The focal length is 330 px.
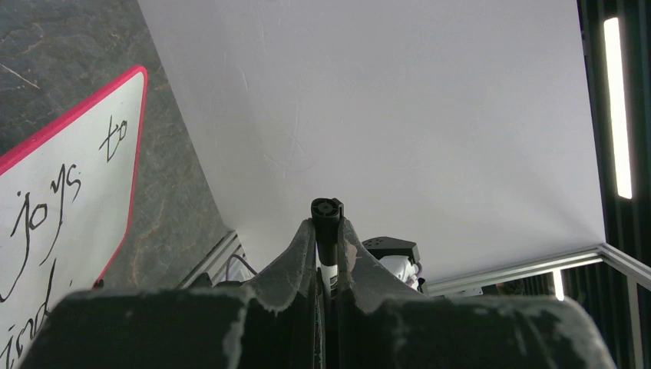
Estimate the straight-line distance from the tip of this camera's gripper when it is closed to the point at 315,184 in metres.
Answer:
0.705

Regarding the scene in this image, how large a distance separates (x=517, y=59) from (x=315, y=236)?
0.814m

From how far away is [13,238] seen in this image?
0.721ft

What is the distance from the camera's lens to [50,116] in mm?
450

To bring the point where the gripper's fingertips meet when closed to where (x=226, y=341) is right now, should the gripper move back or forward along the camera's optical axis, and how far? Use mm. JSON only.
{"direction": "back", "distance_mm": 116}

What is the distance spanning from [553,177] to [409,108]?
396 millimetres

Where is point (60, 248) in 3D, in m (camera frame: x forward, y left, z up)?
(0.291, 0.240, -0.056)

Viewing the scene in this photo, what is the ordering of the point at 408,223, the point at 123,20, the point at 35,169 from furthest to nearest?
the point at 408,223 > the point at 123,20 > the point at 35,169

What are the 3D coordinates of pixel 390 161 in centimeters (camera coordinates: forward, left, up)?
(82.5, -14.8, 6.1)

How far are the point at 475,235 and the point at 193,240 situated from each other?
2.265 feet

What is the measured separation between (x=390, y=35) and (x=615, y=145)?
230.2 centimetres

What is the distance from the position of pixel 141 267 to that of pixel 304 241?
1.758 ft

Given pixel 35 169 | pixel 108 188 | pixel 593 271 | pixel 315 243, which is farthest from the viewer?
pixel 593 271

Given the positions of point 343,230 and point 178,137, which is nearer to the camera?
point 343,230

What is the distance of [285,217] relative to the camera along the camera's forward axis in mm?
883

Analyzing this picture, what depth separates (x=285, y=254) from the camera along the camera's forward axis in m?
0.102

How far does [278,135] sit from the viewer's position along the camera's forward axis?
0.826 m

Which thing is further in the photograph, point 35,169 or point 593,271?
point 593,271

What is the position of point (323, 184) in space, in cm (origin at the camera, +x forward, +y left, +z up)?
(85.2, 1.8, 0.2)

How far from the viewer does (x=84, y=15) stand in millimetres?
563

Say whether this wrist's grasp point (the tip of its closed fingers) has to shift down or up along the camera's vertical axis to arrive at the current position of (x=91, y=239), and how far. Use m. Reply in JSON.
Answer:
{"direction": "down", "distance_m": 0.040}

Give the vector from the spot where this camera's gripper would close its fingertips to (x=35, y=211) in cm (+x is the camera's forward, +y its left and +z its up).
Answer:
(8.5, 20.8, 0.1)

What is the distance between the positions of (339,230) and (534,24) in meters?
0.828

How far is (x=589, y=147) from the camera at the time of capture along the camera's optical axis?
782mm

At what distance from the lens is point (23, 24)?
448mm

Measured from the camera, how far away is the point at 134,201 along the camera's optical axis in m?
0.566
